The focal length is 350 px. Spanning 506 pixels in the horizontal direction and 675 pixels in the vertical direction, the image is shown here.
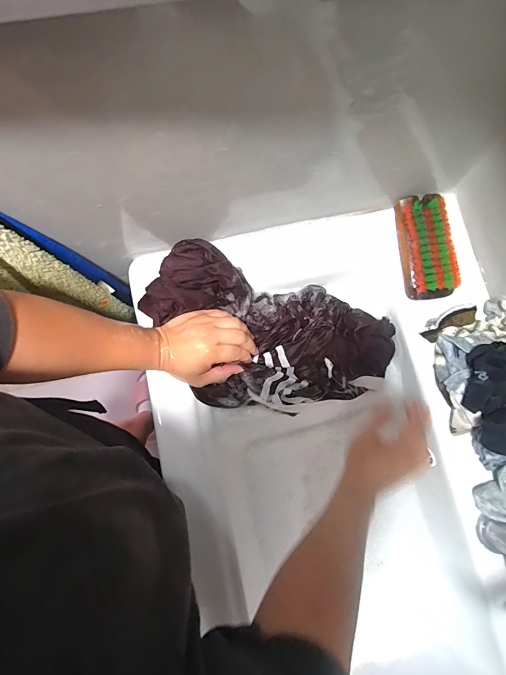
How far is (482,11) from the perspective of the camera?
251 mm

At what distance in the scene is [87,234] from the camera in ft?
1.310

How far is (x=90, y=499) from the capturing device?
0.223 meters

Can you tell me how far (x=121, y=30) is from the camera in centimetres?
18.9

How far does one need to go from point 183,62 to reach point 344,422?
51.0 cm

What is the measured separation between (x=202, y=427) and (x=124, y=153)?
324 mm

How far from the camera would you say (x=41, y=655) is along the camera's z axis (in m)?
0.170

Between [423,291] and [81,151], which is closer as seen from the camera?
[81,151]

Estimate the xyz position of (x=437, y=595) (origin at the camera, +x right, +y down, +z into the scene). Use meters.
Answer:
(0.251, 0.350, 0.469)

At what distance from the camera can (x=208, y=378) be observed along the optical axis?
1.396ft

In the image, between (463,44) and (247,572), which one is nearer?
(463,44)

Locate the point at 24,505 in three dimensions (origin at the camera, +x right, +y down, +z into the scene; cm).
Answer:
(-12.8, 9.4, 19.3)

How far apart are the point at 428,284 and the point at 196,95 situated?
35.8 centimetres

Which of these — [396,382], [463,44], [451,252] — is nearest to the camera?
[463,44]

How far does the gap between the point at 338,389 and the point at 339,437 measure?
116mm

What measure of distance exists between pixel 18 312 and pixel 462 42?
0.422 m

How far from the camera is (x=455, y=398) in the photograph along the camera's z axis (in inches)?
17.27

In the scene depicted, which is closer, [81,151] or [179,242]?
[81,151]

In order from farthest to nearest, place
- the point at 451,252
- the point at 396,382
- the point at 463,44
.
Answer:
the point at 396,382
the point at 451,252
the point at 463,44

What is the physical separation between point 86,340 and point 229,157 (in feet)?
0.742

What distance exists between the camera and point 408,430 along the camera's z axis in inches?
17.11

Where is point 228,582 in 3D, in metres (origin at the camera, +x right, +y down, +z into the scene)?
(-0.031, 0.306, 0.431)

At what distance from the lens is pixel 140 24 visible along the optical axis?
186 millimetres
